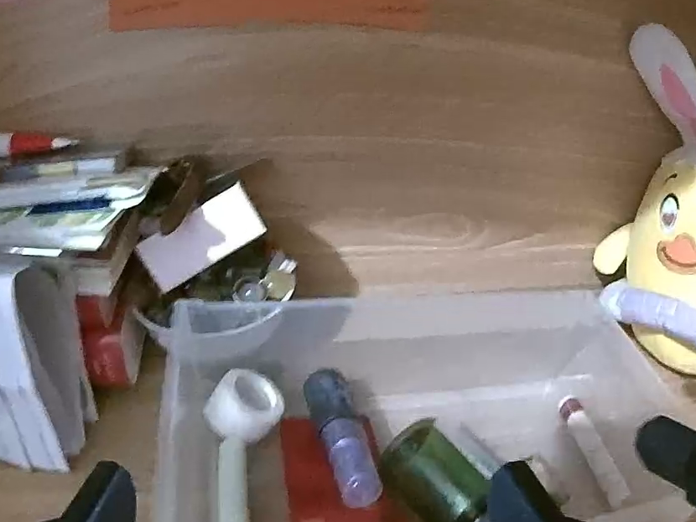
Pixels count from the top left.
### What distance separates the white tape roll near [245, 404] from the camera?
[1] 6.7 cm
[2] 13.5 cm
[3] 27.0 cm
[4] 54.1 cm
[3] 27.0 cm

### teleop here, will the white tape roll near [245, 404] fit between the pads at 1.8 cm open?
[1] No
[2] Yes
[1] No

